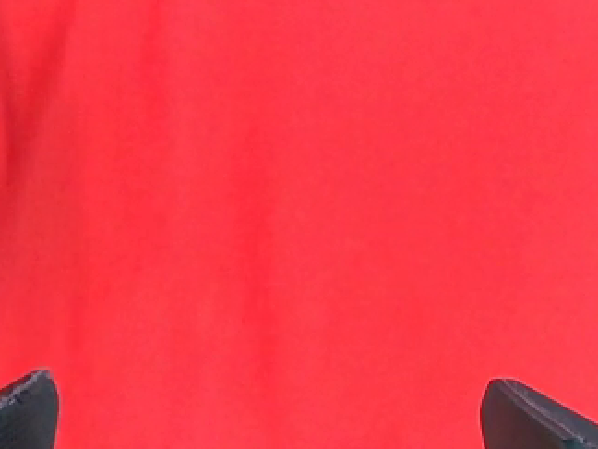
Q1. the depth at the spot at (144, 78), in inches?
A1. 13.3 in

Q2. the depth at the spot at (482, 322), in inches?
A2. 14.4 in

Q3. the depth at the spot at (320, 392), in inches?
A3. 13.8 in

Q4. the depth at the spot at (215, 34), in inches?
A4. 13.5 in

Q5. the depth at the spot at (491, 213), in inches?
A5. 14.4 in

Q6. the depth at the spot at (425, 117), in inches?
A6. 14.2 in

